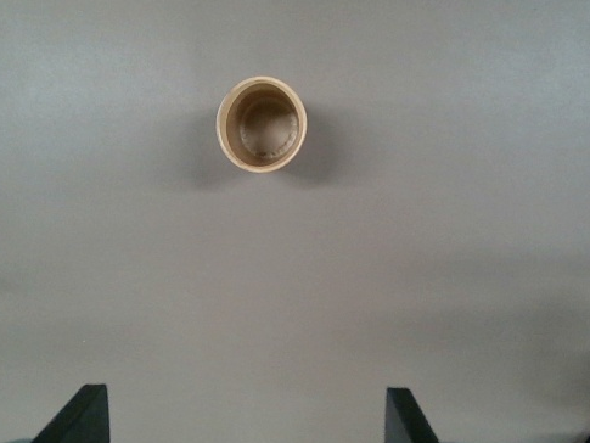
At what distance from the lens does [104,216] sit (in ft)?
1.805

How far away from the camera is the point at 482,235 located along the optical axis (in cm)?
55.3

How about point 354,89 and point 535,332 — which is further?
point 535,332

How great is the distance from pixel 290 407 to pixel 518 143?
0.416m

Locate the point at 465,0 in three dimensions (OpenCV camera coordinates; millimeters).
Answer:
(184, -238, 511)

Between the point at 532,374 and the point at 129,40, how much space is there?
617 millimetres

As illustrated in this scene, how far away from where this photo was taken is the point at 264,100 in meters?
0.503

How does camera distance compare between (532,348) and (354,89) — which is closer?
(354,89)

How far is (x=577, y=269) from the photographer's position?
55.9cm

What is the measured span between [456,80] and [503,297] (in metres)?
0.259

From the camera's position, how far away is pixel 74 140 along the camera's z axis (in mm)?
536

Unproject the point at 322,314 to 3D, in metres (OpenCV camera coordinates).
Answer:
(0.033, 0.112, 0.569)

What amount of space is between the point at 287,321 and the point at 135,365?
7.86 inches

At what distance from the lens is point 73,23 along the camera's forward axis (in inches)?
20.27

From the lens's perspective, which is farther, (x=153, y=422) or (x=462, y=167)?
(x=153, y=422)

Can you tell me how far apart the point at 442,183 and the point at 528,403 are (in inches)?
11.80

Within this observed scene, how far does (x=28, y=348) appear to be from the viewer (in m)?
0.577

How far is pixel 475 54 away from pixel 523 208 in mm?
183

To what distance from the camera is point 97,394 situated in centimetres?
14.0

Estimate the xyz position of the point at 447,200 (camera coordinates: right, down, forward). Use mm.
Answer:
(175, -24, 546)

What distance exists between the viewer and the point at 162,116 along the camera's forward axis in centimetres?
53.1
